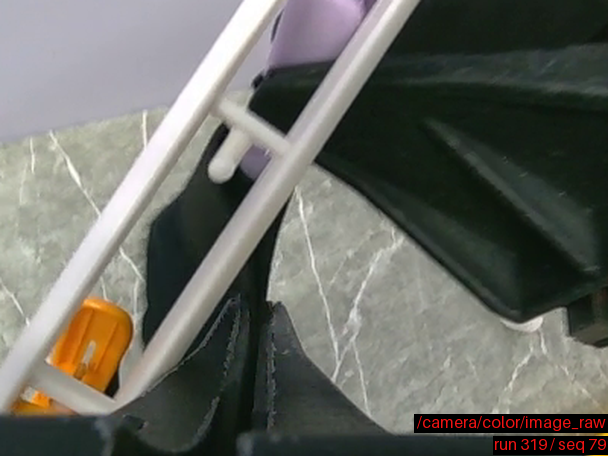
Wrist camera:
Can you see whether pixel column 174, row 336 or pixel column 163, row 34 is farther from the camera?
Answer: pixel column 163, row 34
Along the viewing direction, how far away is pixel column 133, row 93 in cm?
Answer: approximately 56.5 cm
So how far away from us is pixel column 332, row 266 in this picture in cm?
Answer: approximately 59.0 cm
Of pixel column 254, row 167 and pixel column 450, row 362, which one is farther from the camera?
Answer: pixel column 450, row 362
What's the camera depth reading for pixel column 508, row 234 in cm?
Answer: approximately 13.4 cm
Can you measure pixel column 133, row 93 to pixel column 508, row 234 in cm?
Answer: approximately 49.6 cm
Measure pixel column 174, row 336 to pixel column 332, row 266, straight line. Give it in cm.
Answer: approximately 48.7 cm
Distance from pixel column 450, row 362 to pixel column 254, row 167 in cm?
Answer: approximately 50.9 cm
